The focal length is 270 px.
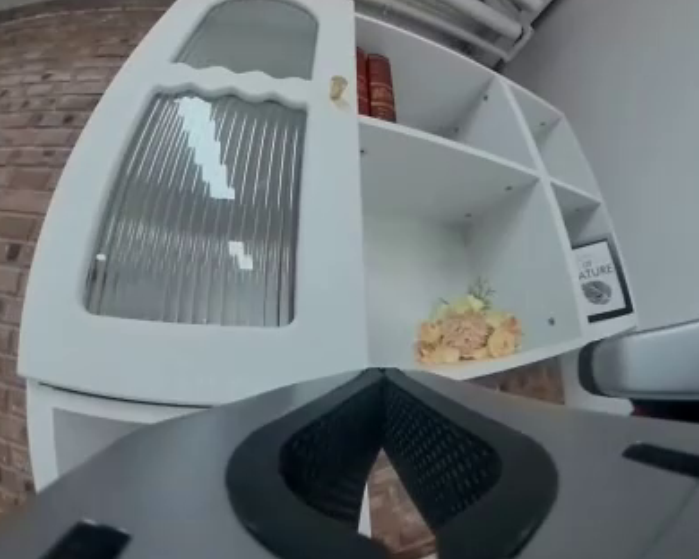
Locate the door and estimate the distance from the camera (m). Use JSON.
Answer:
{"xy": [208, 215], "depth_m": 0.228}

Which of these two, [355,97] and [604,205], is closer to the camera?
[355,97]

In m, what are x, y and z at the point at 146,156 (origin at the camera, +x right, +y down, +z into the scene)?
(-0.205, -0.112, 0.218)

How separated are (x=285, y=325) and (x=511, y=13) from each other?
1.603 m

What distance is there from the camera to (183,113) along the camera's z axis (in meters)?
0.237

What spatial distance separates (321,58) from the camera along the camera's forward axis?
296 millimetres

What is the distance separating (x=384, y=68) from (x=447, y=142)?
0.802 feet

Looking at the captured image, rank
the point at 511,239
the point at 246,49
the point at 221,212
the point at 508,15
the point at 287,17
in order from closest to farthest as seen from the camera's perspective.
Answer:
the point at 221,212 < the point at 246,49 < the point at 287,17 < the point at 511,239 < the point at 508,15

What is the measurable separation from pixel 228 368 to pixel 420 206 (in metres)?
0.466

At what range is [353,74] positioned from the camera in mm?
306

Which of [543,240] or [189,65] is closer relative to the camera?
[189,65]

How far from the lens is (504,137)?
0.495m

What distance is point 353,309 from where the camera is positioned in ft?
0.781

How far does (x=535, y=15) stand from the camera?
2.260 feet

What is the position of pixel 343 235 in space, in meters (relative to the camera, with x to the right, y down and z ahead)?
(-0.006, -0.041, 0.250)

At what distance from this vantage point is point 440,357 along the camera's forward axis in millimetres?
331

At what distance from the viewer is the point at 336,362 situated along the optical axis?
0.223m

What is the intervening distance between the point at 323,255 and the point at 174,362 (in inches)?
5.85
